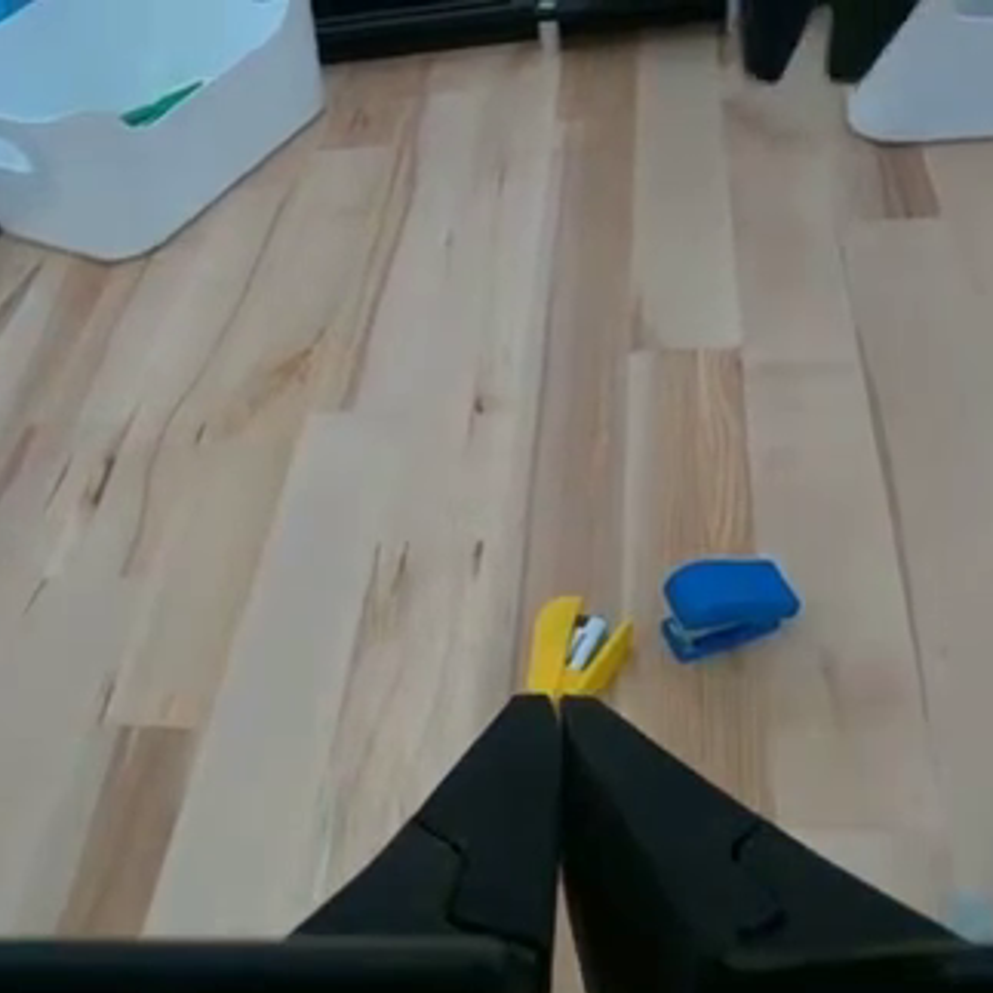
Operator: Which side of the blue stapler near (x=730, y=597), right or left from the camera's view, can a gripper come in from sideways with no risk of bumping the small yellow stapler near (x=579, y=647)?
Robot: Right
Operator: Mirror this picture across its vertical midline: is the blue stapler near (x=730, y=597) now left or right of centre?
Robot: Left
